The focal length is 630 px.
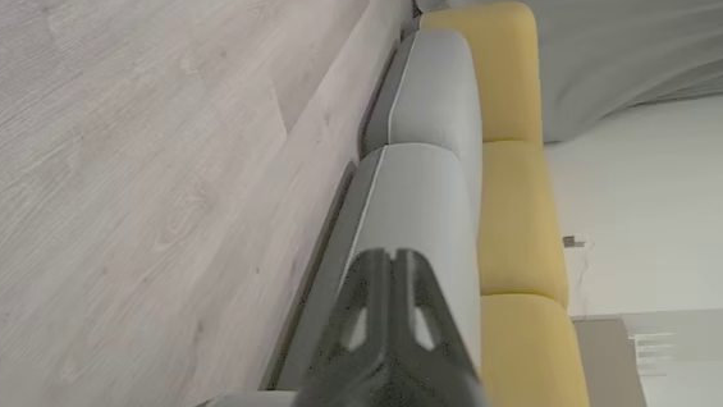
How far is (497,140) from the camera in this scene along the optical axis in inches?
123.00

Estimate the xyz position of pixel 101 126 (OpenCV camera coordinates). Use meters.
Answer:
(-0.327, -0.098, 0.811)

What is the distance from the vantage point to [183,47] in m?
1.026

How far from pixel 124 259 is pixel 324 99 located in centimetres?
102.0

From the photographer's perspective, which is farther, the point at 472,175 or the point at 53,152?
the point at 472,175

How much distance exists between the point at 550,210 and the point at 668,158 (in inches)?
45.99

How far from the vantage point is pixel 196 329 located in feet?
3.278

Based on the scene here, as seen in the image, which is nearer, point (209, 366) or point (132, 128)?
point (132, 128)

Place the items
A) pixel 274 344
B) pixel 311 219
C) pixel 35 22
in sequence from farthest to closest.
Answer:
pixel 311 219
pixel 274 344
pixel 35 22

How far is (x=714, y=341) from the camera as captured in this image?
2388 millimetres

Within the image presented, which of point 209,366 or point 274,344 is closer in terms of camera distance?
point 209,366

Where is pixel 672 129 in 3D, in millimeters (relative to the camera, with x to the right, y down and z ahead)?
(1828, -436, 3559)

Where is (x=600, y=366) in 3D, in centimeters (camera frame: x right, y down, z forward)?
(83.5, 57.1, 214.6)

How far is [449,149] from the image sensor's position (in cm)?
195.1

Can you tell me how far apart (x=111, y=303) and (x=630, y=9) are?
11.465 feet

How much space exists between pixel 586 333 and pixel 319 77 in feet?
4.578

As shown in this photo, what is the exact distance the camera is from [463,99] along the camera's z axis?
2260 mm

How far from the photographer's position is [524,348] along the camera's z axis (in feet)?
6.294

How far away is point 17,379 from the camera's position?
2.136 feet

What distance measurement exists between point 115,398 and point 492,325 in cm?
144.2

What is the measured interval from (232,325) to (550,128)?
305.5 cm

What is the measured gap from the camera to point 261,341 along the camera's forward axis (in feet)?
4.033

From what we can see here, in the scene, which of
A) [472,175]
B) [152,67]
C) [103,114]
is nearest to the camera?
[103,114]
